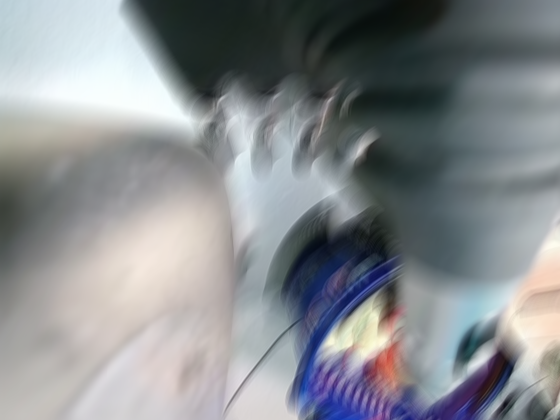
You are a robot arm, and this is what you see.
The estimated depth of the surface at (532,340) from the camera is 41.5 cm.
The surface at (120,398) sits 9.4 cm from the camera.
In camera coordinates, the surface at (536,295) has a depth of 43.1 cm.
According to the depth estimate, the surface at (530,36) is 3.7 cm from the camera.
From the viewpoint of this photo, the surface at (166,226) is 12.2 cm away.
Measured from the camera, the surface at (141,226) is 11.5 cm away.
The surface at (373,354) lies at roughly 49.9 cm from the camera.
